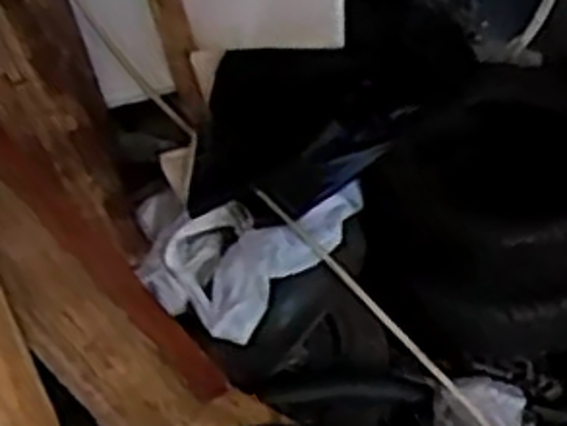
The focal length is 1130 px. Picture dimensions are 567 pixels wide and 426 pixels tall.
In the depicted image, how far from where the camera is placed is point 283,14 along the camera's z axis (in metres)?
1.165

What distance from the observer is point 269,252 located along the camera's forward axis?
1.038 metres

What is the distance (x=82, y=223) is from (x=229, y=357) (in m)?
0.179

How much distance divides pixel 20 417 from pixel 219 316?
0.647 ft

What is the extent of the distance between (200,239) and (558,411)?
0.400 meters

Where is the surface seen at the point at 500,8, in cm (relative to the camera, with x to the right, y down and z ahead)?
(22.3, -21.0, 116.0)

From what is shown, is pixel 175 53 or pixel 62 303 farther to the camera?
pixel 175 53

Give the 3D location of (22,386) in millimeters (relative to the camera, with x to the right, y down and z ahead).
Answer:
(-225, 150, 979)

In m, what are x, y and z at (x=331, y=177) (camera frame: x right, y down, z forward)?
(0.045, -0.033, 1.058)

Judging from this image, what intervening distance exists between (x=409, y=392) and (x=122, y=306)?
1.024ft

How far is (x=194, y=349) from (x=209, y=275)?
108mm

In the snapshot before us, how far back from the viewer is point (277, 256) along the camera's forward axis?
1.037 metres

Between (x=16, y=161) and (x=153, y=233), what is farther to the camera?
(x=153, y=233)

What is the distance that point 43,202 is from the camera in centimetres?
97.2

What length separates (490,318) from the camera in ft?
3.448

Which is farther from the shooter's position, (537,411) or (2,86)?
(537,411)

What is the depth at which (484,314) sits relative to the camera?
1044mm

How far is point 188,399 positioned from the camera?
3.084ft

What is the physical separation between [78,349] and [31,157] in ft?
0.565

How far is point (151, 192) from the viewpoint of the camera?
1.110 m

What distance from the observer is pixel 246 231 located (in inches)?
41.25
